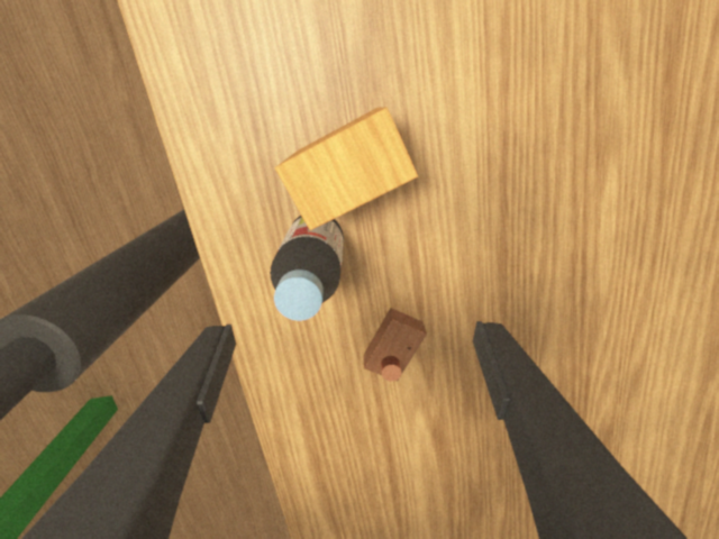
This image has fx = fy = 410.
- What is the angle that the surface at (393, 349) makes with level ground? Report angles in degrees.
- 1°
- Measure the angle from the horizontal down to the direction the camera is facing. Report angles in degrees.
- 68°
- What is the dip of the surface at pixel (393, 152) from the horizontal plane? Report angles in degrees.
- 0°
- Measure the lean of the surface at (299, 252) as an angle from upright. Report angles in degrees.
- 25°
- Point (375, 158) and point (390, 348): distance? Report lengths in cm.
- 21cm
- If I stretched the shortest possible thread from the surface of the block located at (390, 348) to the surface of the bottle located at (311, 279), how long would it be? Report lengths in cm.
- 8cm
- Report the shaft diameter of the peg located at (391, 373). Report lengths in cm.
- 2cm
